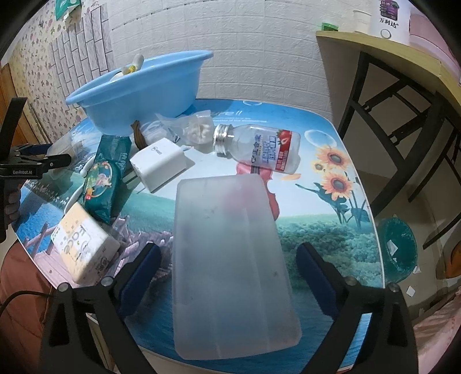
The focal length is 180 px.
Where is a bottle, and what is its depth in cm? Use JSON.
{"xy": [272, 148], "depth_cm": 15.2}
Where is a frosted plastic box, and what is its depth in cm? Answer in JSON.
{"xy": [232, 308], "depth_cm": 9.3}
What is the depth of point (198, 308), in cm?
9.2
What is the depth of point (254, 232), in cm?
12.7
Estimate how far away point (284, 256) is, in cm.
11.5
